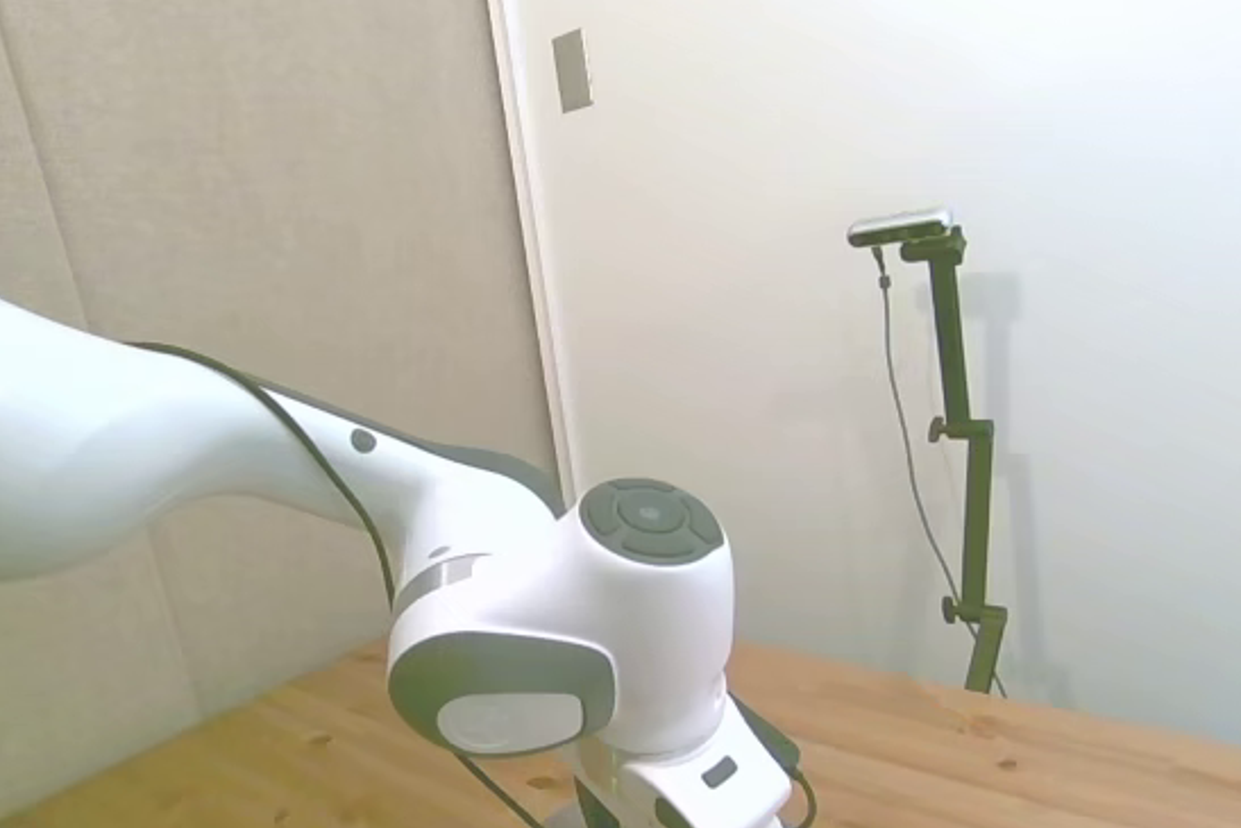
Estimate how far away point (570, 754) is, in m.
0.597
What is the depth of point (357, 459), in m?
0.475
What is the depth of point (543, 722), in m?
0.428
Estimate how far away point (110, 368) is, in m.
0.362
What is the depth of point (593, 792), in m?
0.613
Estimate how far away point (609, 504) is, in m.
0.425
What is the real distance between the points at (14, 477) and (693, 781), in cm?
34.0
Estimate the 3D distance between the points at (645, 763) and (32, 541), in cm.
30.3
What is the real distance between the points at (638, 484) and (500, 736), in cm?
14.0
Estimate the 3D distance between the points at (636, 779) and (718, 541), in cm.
14.9
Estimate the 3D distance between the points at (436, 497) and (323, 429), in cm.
7.1
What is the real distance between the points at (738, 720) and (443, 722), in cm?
17.1
